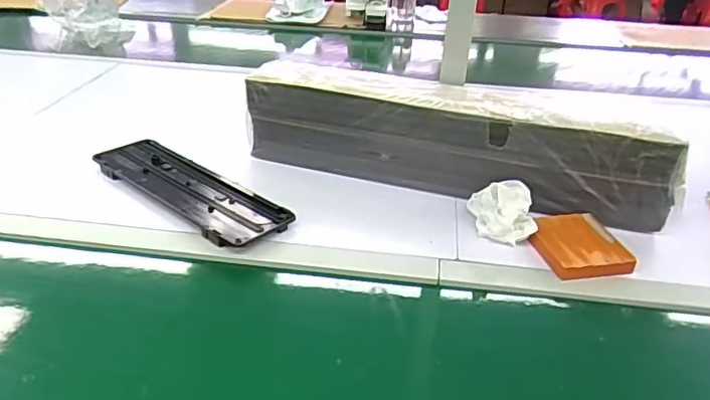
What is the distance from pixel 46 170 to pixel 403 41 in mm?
1216

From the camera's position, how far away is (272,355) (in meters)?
0.59

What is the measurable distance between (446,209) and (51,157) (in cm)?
60.6

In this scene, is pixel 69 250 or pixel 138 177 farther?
pixel 138 177

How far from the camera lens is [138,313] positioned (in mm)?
619

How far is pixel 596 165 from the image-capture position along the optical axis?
76.4cm

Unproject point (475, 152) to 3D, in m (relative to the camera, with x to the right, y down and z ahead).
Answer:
(0.167, -0.067, 0.798)

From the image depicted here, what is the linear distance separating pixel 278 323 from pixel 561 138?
1.453 ft

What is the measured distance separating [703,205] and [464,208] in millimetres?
354

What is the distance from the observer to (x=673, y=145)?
70.8 cm

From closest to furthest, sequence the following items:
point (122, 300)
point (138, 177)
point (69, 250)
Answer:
1. point (122, 300)
2. point (69, 250)
3. point (138, 177)

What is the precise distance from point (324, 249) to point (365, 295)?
0.09m

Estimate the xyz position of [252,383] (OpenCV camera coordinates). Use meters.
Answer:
(-0.099, 0.178, 0.556)

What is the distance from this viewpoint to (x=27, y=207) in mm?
769

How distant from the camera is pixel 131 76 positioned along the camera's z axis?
4.074 ft

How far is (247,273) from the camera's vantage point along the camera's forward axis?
2.237ft

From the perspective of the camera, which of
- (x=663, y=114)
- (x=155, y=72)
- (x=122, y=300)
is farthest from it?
(x=155, y=72)

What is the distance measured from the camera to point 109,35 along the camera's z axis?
150.0 centimetres

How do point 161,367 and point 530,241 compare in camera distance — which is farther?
point 530,241

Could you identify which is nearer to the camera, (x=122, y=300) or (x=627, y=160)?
(x=122, y=300)

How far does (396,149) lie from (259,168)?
0.21 metres

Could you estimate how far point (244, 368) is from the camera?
0.57 metres

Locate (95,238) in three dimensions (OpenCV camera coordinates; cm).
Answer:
(-33.9, 5.1, 74.7)
